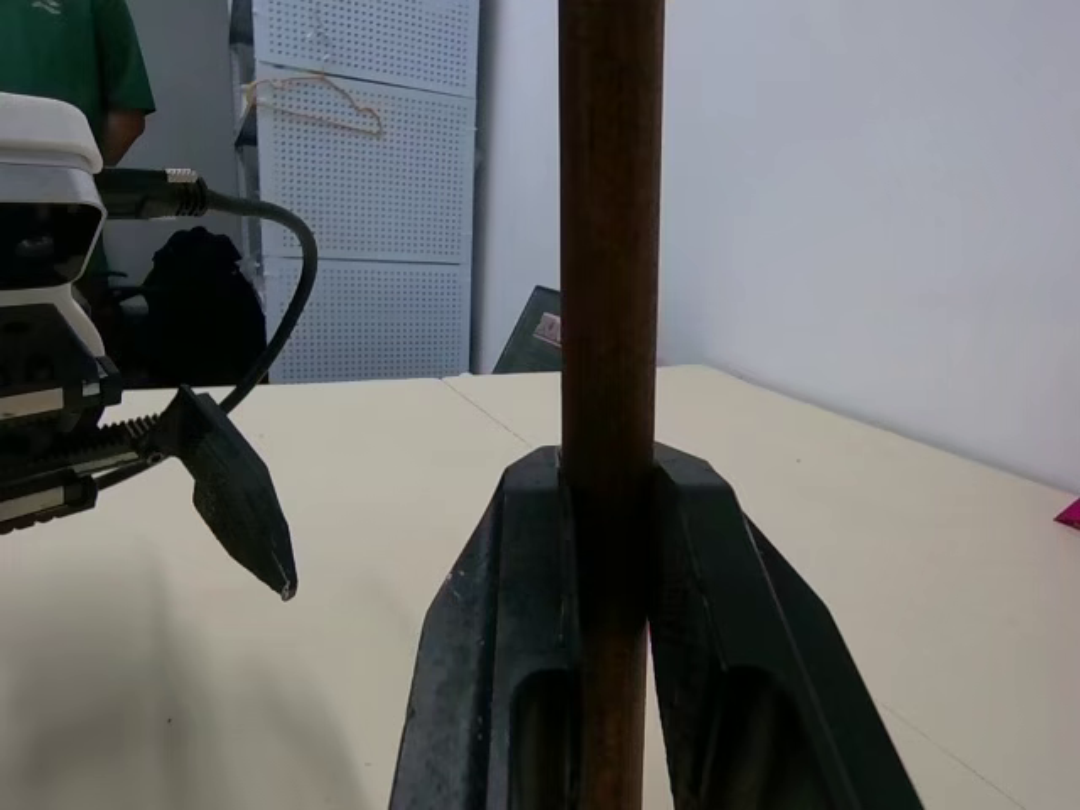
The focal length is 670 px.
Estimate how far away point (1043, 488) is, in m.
0.531
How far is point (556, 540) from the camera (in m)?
0.070
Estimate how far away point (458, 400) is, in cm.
64.1
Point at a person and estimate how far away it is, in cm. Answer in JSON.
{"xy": [70, 70], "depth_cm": 109.5}
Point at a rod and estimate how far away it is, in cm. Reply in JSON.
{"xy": [608, 252], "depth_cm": 7.5}
